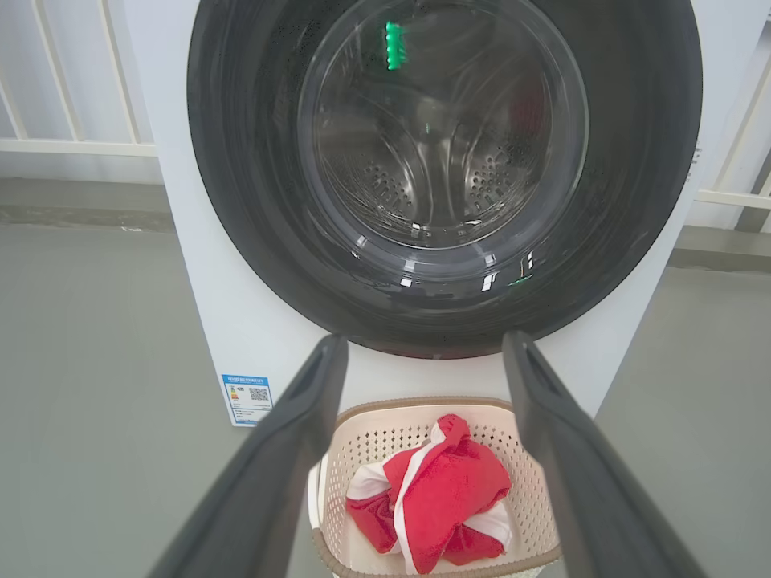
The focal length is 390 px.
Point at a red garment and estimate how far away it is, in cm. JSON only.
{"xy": [426, 508], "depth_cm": 42.6}
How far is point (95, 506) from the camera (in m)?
0.52
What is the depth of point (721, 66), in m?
0.38
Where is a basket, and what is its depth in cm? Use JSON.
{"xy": [382, 428], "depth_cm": 55.1}
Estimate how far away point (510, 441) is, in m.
0.54
